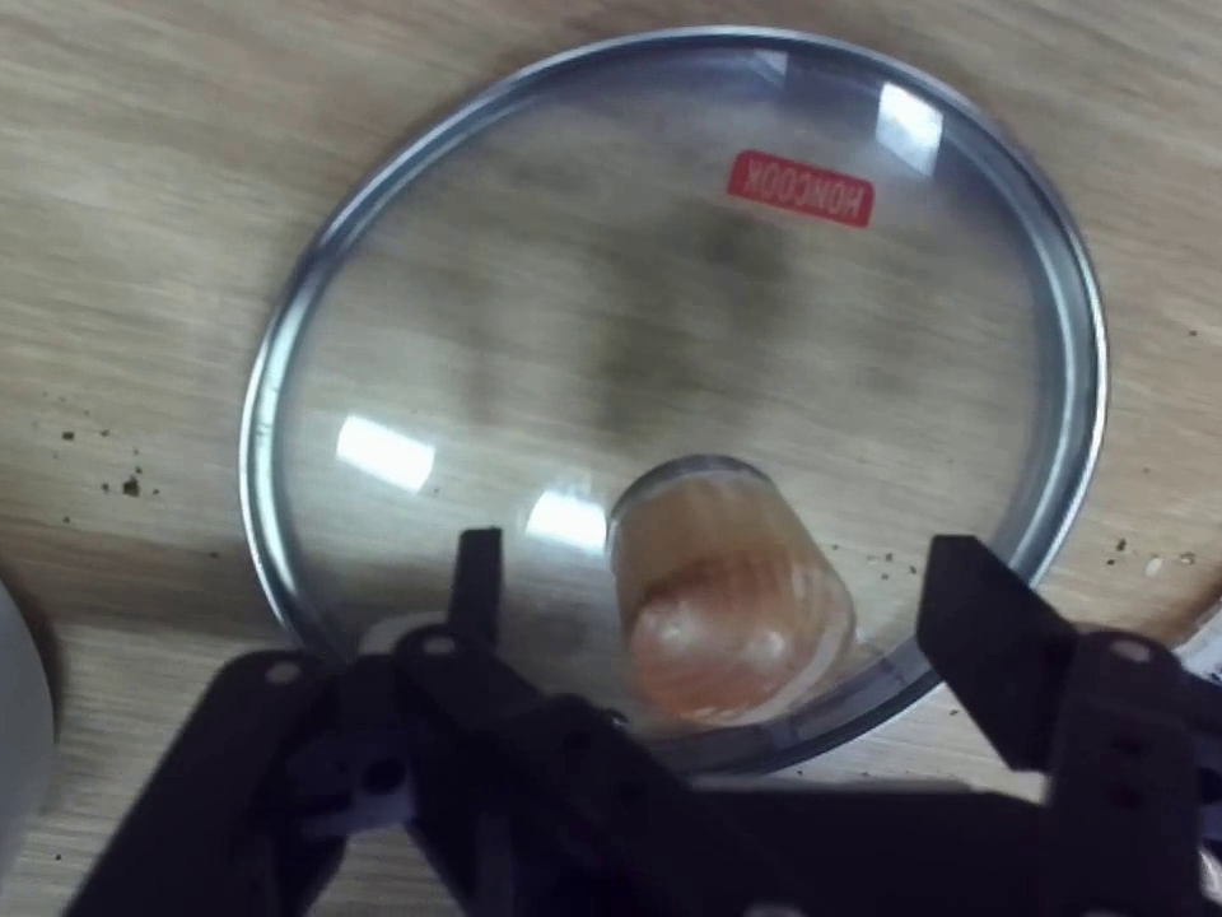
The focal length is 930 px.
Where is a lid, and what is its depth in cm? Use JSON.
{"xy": [717, 250], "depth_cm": 17.5}
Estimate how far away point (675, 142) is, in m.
0.164
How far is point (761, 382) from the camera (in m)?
0.189
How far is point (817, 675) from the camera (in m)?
0.149
